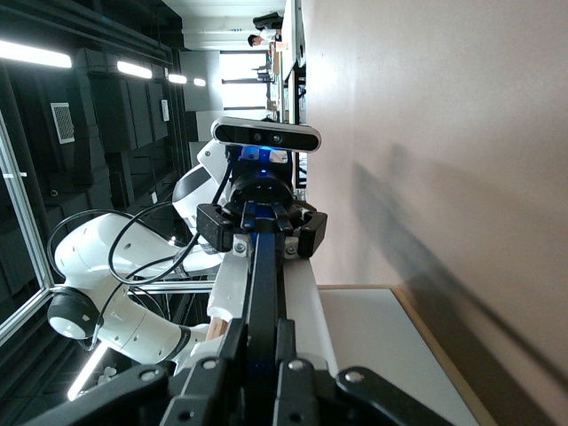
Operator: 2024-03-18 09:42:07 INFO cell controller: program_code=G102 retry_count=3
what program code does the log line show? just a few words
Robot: program code G102
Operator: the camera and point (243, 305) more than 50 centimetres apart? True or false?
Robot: False
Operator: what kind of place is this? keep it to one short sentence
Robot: it's an indoor room with a dark ceiling and long bright lights.
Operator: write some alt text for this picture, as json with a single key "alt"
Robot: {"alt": "a sideways view of a white robot arm with black cables and a camera mounted on it, seen past a black gripper"}
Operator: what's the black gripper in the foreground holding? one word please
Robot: nothing
